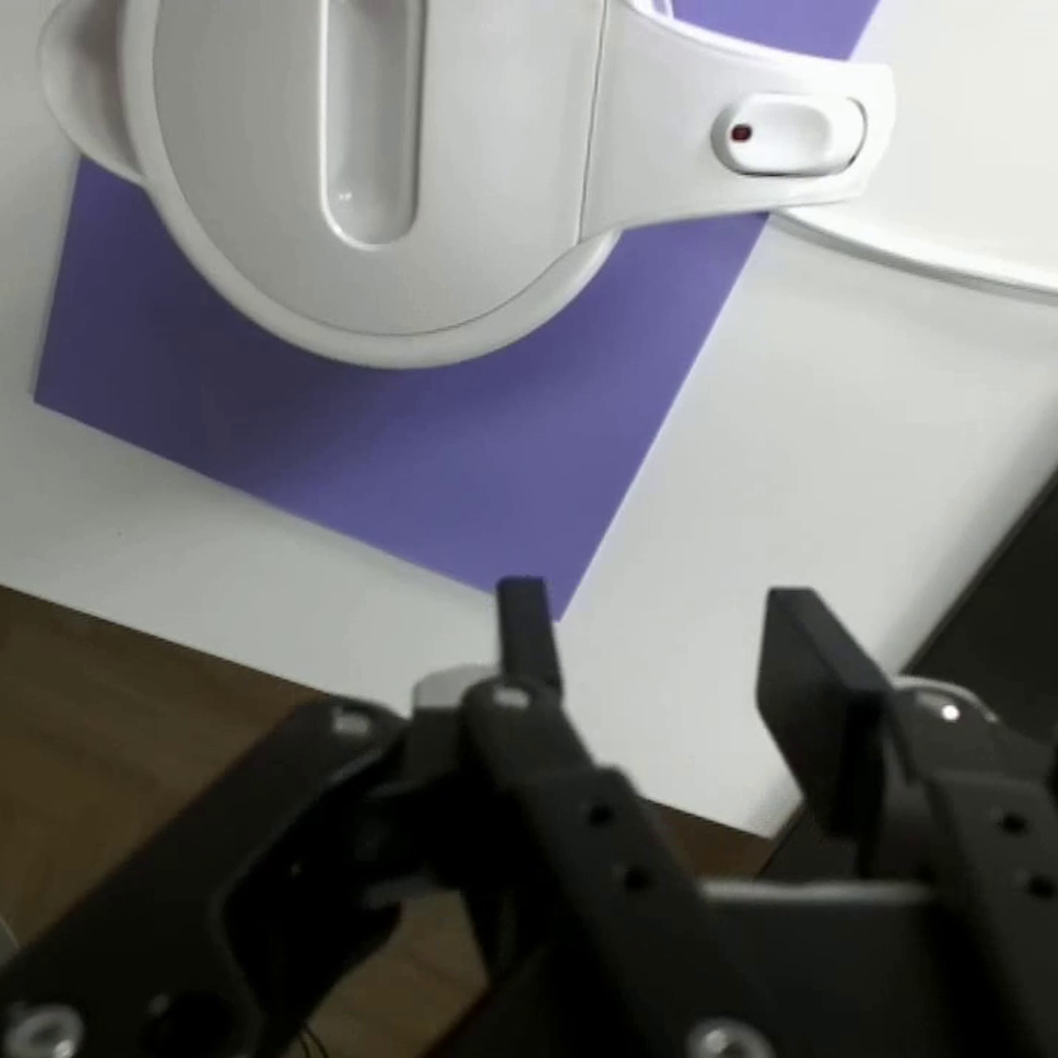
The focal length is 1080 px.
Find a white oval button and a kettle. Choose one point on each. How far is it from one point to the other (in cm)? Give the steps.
White oval button: pixel (797, 135), depth ≈ 24.2 cm
Kettle: pixel (460, 163), depth ≈ 24.2 cm
Offset across the image ≈ 7.6 cm
Depth offset = 24.2 - 24.2 = 0.0 cm
Straight-line distance = sqrt(offset across the image^2 + depth offset^2) = sqrt(7.6^2 + 0.0^2) = 7.6 cm
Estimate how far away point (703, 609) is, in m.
0.487
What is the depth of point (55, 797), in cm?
167.5
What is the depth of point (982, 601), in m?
0.457
